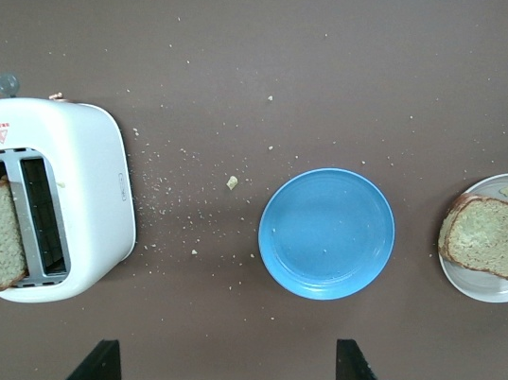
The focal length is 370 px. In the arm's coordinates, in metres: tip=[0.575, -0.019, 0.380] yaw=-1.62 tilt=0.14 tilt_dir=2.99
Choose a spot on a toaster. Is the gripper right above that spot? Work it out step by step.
Toaster: at (59, 152)
Where the gripper would land: (249, 193)
Error right in the picture: about -0.188 m
Error up in the picture: about 0.076 m
Picture right, in the arm's axes = (cos(yaw), sin(yaw)) = (cos(-1.62), sin(-1.62)) = (-0.049, -0.999)
Picture up, in the arm's axes = (-sin(yaw), cos(yaw)) = (0.999, -0.049)
Move = error right * picture right + error up * picture up = -0.188 * (-0.049, -0.999) + 0.076 * (0.999, -0.049) = (0.085, 0.184) m
Target = tip + move = (0.575, -0.019) + (0.085, 0.184) = (0.660, 0.165) m
Distance to move = sqrt(0.085^2 + 0.184^2) = 0.203 m
Lined up (within 0.02 m)? 0.203 >= 0.02, so no
